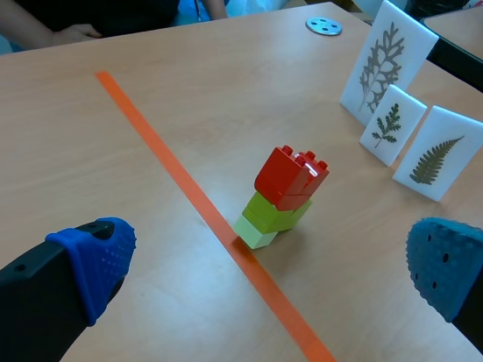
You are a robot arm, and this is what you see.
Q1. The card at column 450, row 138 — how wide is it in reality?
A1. 6.4 centimeters

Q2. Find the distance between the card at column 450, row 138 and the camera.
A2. 38.2 centimeters

